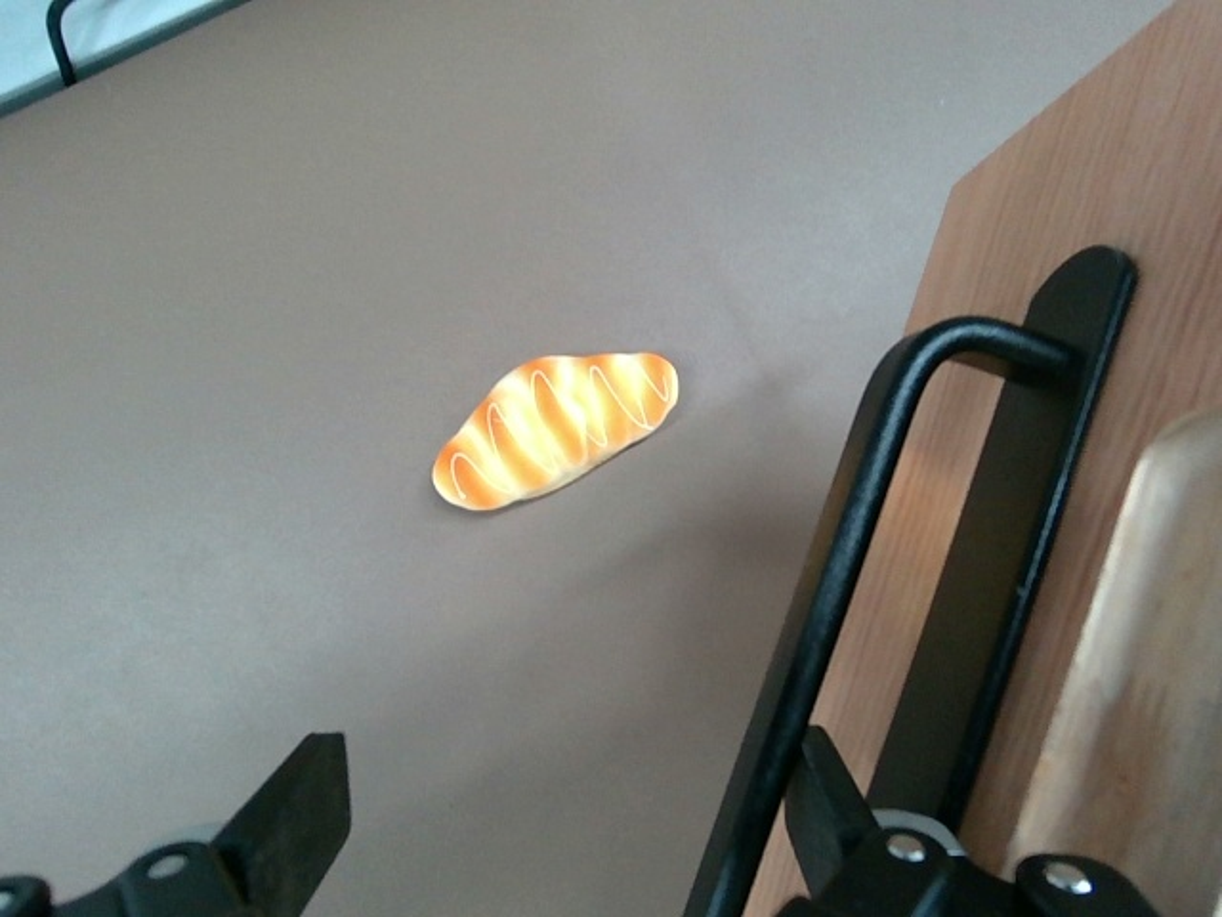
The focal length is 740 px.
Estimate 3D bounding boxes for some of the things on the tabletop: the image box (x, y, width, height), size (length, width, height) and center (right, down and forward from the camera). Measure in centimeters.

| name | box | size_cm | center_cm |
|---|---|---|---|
| toy bread loaf | [432, 353, 246, 157] | [13.0, 6.0, 3.3] | [-2.9, -1.9, 37.9] |

